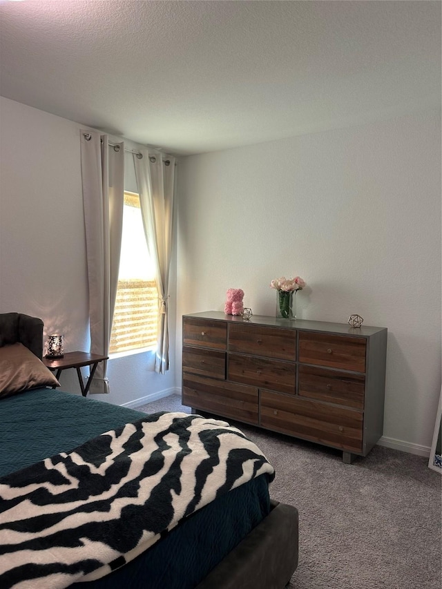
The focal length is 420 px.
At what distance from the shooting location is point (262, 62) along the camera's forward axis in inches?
95.5

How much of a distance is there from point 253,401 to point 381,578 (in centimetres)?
169

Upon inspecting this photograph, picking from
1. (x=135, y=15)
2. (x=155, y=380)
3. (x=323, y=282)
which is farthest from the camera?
(x=155, y=380)

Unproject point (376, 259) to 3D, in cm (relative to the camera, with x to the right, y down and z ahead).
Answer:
(125, -28, 340)

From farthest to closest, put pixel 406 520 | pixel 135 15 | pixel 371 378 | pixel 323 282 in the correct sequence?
pixel 323 282, pixel 371 378, pixel 406 520, pixel 135 15

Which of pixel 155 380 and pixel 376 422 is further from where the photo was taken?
pixel 155 380

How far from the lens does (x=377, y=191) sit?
3.38 meters

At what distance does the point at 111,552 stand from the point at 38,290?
255cm

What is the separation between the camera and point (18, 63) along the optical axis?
2.49 metres

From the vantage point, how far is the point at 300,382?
10.7 ft

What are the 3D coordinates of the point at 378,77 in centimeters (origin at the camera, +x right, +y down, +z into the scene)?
(97, -133, 259)

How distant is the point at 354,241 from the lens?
3.50 meters

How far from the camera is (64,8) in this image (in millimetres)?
1979

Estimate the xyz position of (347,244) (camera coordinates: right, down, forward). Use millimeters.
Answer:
(1056, -416, 3537)

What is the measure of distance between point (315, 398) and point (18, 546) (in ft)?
7.88

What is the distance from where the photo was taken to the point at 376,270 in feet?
11.1

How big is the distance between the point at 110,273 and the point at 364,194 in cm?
229

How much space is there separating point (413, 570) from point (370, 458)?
1.20m

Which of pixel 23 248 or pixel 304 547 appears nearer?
pixel 304 547

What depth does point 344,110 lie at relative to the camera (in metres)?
3.12

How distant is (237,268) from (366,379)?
5.70 feet

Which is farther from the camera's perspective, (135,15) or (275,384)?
(275,384)

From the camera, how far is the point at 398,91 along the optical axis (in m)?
2.78
